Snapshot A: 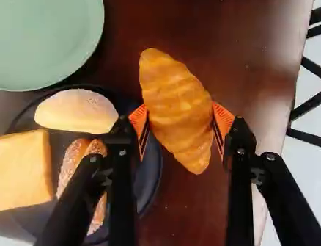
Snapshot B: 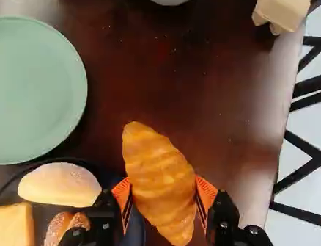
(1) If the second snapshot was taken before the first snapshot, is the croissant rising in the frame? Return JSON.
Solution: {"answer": "yes"}
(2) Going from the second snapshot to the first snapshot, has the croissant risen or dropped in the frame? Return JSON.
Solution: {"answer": "risen"}
